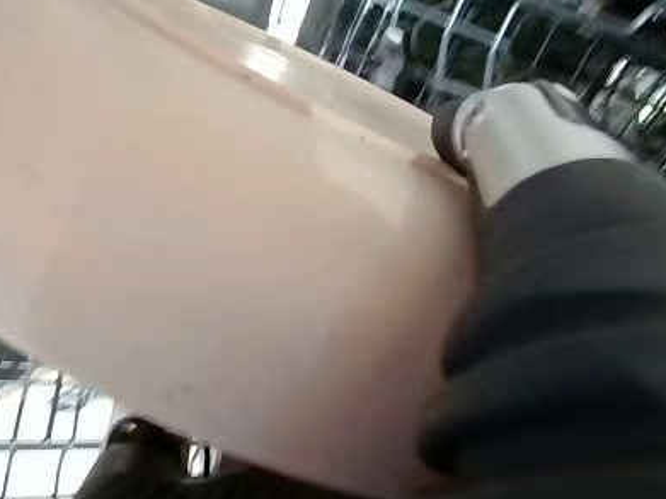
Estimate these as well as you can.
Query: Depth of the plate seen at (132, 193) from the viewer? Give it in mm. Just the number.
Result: 70
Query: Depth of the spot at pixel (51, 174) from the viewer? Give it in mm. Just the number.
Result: 69
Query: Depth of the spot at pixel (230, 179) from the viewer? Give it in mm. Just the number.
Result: 73
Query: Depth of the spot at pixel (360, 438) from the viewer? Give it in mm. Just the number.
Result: 75
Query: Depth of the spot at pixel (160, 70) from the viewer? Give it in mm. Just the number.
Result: 76
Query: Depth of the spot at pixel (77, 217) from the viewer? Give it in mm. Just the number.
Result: 69
